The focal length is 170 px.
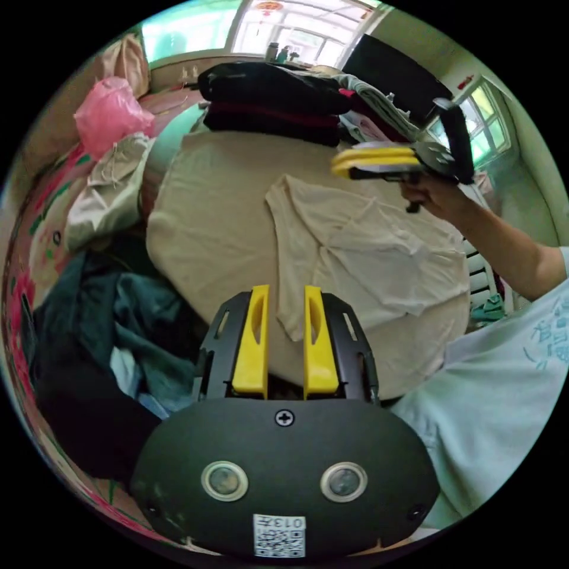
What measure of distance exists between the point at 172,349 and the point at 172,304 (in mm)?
67

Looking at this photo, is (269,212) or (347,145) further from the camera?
(347,145)

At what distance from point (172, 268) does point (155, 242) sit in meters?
0.060

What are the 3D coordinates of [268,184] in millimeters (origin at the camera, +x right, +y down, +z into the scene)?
(-37, -214, 301)

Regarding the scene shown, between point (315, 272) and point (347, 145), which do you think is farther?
point (347, 145)

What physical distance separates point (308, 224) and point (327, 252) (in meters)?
0.062

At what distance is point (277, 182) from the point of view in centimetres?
29.2

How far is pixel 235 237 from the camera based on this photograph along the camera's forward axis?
253 millimetres

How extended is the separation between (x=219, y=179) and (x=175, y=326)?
27.9 centimetres

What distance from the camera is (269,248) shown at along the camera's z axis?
0.869ft

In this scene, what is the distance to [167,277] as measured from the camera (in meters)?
0.215

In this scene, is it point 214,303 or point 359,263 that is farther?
point 359,263

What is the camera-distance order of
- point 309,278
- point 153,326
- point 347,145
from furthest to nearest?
point 347,145 > point 309,278 > point 153,326

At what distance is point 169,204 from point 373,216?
1.484 ft

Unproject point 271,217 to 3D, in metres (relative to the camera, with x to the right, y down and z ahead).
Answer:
(-0.028, -0.129, 0.281)

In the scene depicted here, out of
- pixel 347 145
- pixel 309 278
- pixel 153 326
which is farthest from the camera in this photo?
pixel 347 145

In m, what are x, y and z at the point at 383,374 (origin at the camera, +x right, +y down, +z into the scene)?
(0.194, 0.170, 0.276)

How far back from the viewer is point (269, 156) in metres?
0.326

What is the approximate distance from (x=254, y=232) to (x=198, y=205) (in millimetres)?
115

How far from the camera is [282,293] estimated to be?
249 mm

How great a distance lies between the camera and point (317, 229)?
299 millimetres

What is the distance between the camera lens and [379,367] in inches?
10.92

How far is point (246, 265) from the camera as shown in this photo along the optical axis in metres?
0.249
